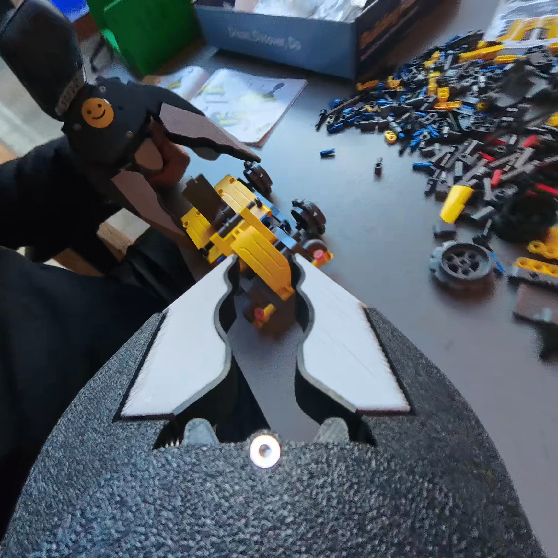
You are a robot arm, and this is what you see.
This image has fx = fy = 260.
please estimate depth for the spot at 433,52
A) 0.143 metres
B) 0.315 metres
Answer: B) 0.315 metres
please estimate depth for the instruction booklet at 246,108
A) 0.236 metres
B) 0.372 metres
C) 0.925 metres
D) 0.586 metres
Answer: B) 0.372 metres
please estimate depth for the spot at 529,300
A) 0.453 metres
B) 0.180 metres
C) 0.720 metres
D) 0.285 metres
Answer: B) 0.180 metres
